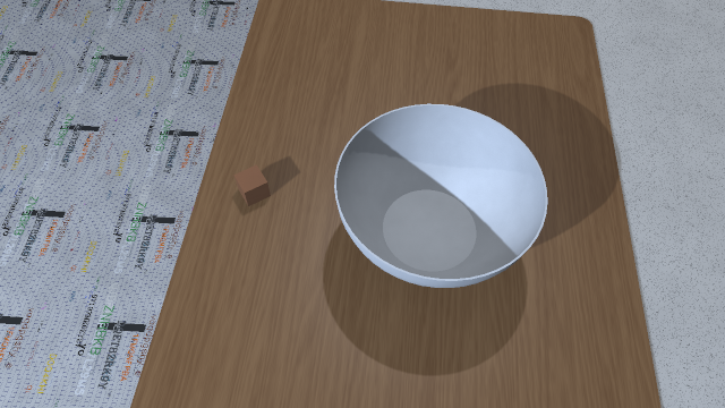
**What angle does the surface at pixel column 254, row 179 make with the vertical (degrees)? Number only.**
90

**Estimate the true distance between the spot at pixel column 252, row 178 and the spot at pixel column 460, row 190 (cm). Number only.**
19.4

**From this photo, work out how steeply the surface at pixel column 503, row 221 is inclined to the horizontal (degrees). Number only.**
53

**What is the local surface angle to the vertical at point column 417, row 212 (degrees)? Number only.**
90

